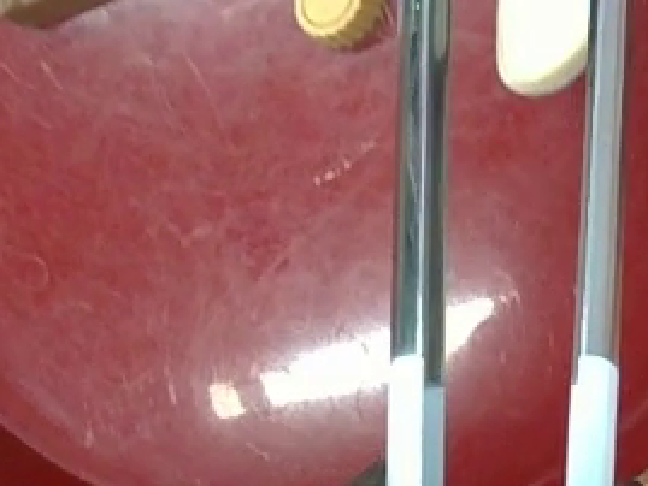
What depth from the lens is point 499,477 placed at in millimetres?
295

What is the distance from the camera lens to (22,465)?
32.8cm

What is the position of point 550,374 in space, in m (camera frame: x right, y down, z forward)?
(0.064, 0.037, 0.287)

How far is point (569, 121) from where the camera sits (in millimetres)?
277

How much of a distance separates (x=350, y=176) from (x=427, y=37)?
156 millimetres

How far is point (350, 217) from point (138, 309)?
0.07 meters

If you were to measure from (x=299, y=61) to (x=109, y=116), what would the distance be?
5.7 cm

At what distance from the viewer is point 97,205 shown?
1.042 feet

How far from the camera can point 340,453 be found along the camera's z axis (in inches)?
12.12

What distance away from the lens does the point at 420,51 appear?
140mm

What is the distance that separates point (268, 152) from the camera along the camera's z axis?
30.1 cm

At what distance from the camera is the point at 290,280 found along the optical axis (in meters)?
0.30

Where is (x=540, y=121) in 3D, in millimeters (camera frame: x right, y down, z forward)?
(59, -33, 279)

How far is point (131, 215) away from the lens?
31.5cm

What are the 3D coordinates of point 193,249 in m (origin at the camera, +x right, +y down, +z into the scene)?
(-0.035, 0.003, 0.312)
